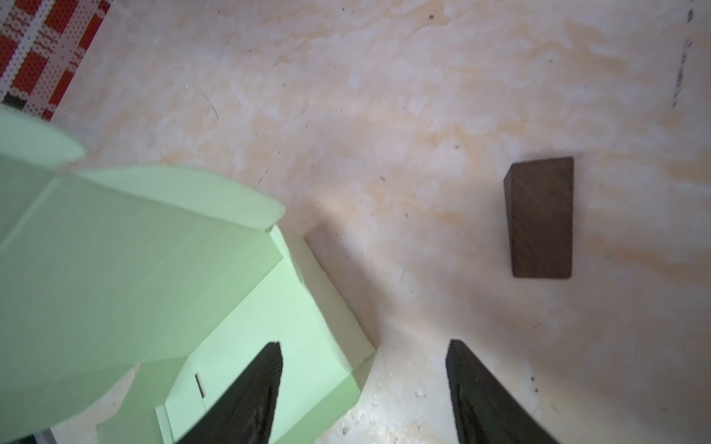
the small dark brown block at 539,181 end-to-end length: 6.4 centimeters
